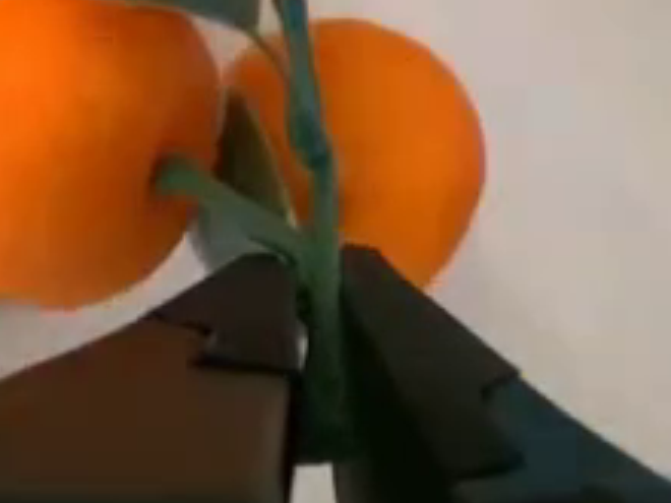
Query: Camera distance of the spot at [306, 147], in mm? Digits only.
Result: 111
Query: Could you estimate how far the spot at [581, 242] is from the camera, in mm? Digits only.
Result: 280
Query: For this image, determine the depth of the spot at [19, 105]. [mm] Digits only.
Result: 101
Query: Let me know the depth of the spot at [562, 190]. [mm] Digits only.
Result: 277
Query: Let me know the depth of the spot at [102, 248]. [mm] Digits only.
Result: 110
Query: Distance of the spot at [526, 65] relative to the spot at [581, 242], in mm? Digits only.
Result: 50
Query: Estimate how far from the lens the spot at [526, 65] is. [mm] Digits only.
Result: 272
